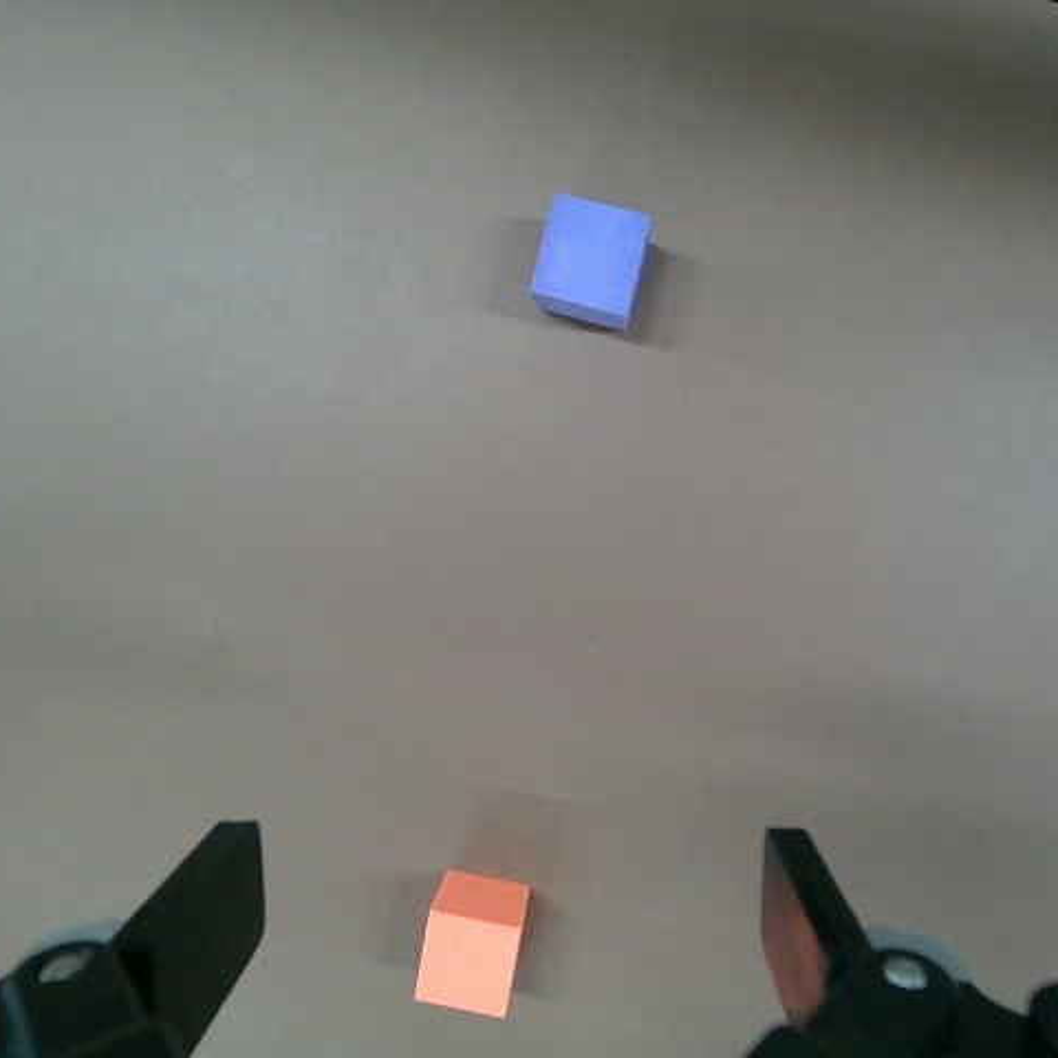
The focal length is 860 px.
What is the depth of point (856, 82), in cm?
54.3
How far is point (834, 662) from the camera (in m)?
0.577
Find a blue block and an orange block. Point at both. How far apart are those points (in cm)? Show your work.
Blue block: pixel (594, 254), depth ≈ 49.9 cm
Orange block: pixel (474, 926), depth ≈ 54.7 cm
Gap across the image ≈ 42.4 cm
Depth gap = 54.7 - 49.9 = 4.8 cm
Straight-line distance = √(gap across the image² + depth gap²) = √(42.4² + 4.8²) = 42.7 cm
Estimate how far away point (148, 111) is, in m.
0.565
